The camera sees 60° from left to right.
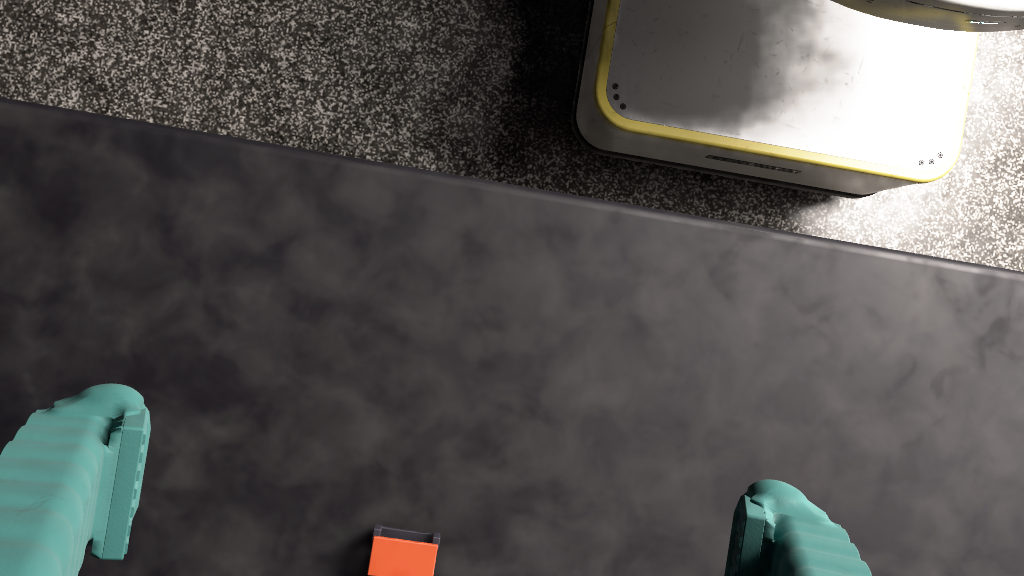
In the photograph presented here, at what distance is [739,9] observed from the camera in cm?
118.4

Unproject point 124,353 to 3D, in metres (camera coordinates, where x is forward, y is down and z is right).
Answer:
(0.681, 0.051, -0.300)

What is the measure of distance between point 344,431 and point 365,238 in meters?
0.153

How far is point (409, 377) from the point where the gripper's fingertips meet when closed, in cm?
40.8

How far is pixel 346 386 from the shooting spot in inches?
27.30

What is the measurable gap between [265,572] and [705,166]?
92.6 centimetres

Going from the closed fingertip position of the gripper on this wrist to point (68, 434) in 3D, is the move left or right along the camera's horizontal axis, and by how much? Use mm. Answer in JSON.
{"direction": "left", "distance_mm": 95}

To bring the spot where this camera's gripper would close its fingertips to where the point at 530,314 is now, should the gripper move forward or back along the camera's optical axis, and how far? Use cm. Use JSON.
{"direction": "forward", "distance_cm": 41.0}

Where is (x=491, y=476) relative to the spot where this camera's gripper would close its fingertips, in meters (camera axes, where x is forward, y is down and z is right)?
(0.409, 0.079, 0.007)

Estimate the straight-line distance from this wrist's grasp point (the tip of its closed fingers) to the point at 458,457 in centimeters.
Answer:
41.2

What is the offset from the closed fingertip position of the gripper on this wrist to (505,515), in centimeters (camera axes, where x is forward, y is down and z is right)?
(41.0, 11.0, 1.8)

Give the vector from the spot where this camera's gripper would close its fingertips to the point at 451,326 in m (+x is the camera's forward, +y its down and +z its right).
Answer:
(0.406, -0.041, -0.025)

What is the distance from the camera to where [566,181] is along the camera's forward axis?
1.450 metres

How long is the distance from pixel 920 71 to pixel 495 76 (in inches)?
24.96

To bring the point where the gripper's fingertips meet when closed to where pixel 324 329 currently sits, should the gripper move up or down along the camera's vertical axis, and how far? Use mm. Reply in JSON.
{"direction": "up", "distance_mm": 39}

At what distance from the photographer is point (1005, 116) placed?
1.506m

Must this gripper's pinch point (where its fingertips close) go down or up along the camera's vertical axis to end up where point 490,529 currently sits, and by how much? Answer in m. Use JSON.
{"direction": "down", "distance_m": 0.121}

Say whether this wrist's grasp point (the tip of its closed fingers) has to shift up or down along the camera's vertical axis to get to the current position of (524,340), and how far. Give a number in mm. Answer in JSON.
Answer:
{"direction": "up", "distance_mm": 30}

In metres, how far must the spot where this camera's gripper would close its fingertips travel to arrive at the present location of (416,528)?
0.425

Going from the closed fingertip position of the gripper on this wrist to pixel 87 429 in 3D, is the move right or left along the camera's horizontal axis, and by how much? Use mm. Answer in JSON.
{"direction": "left", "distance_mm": 97}
